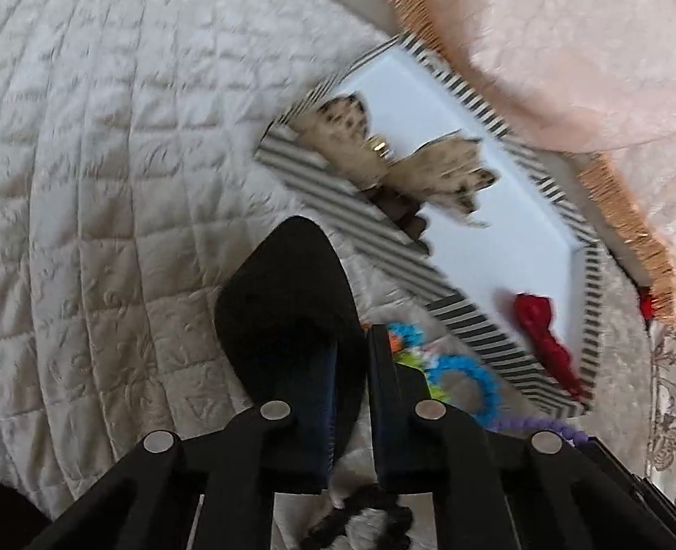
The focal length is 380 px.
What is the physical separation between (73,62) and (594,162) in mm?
556

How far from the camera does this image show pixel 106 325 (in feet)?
0.479

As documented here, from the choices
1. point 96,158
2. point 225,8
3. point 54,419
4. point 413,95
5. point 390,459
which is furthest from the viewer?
point 413,95

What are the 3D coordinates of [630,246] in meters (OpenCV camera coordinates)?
(0.447, -0.032, 0.450)

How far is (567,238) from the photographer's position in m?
0.387

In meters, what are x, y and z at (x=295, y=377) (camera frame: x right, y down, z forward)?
(-0.011, 0.026, 0.094)

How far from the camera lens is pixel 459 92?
335mm

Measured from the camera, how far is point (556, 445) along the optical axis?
6.4 centimetres

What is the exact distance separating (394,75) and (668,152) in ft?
1.264

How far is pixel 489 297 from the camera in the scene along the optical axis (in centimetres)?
28.2

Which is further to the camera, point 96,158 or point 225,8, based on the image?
point 225,8

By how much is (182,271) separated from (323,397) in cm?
11.9

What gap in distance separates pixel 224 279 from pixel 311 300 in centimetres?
7.7

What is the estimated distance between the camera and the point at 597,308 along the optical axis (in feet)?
1.050

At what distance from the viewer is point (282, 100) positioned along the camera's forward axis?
25.2cm

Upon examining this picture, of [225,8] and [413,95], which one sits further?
[413,95]

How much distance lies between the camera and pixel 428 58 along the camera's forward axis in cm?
32.4
